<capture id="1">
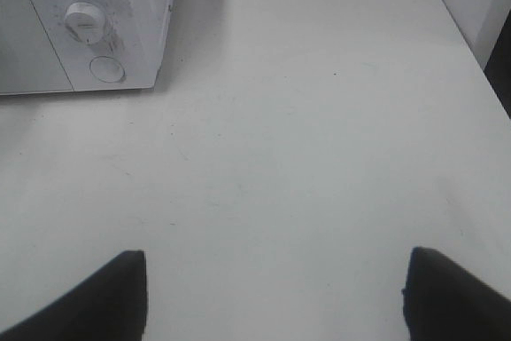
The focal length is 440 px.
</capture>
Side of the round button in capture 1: left.
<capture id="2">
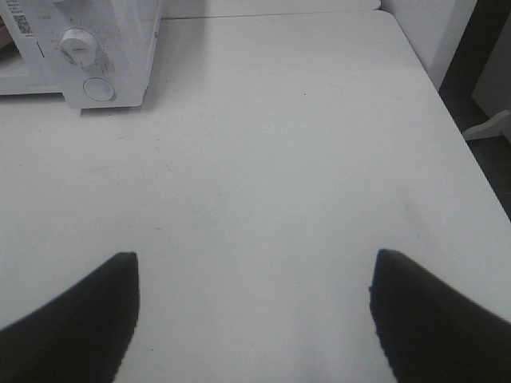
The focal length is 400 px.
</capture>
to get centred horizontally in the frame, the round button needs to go right.
